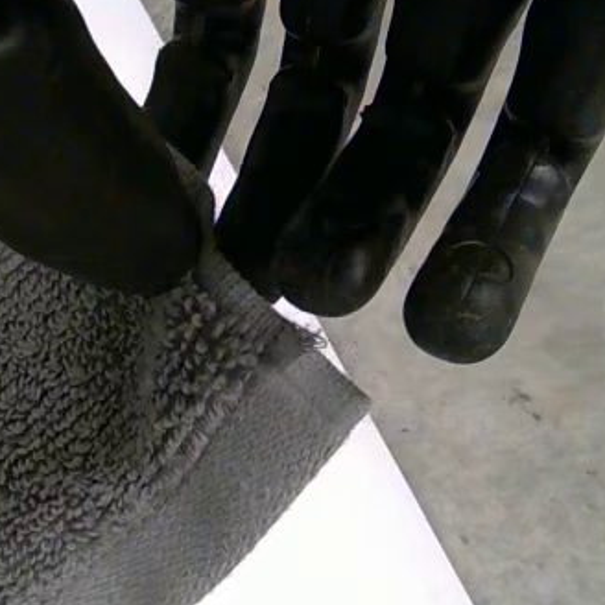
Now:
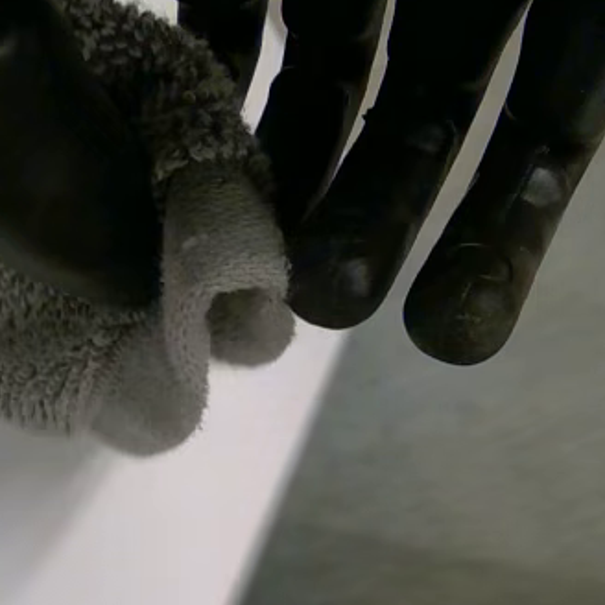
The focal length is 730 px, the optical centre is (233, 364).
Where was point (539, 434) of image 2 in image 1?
out of view
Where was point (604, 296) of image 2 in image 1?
out of view
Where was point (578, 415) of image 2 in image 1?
out of view
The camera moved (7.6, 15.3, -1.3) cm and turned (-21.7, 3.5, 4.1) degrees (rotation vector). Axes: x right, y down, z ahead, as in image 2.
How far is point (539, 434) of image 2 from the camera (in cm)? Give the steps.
Same point in image 1: out of view, so can't triangulate
Depth ≈ 70.0 cm
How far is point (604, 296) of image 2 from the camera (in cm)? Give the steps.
Same point in image 1: out of view, so can't triangulate
Depth ≈ 61.3 cm
